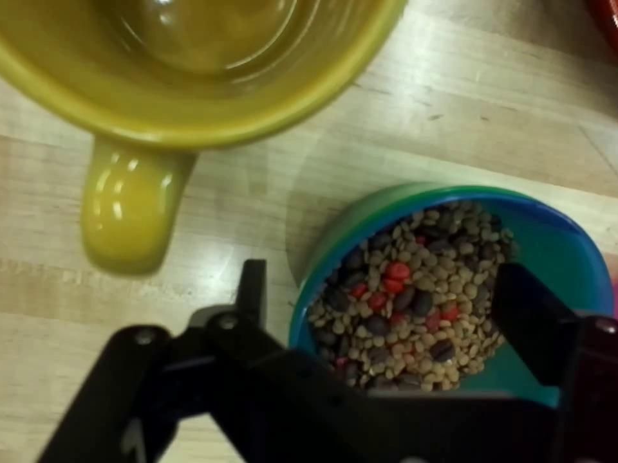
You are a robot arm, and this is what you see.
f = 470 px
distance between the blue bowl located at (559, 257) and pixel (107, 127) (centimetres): 16.2
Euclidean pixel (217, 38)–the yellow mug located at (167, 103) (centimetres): 7.9
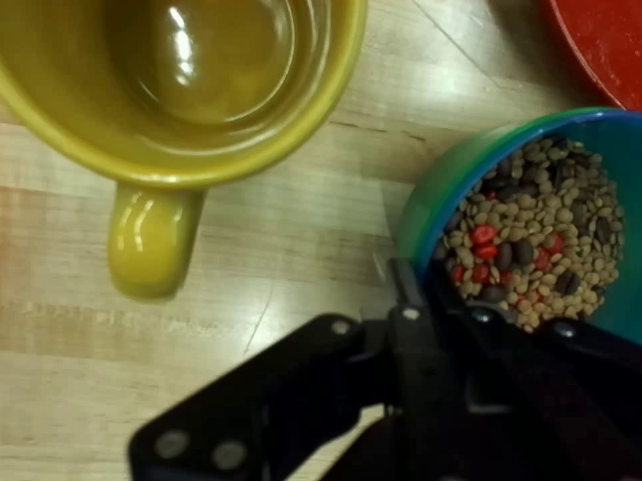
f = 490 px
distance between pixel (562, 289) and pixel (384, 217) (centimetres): 8.6
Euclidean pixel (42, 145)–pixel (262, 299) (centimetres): 11.5
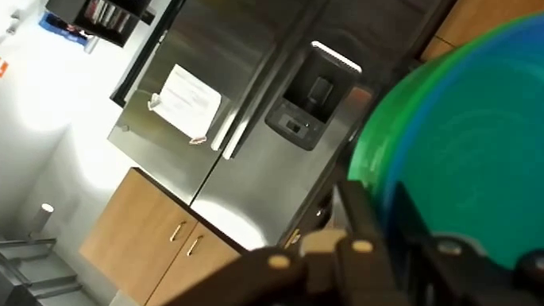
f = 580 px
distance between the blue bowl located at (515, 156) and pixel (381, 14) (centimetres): 217.8
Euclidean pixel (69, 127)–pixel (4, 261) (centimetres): 111.0
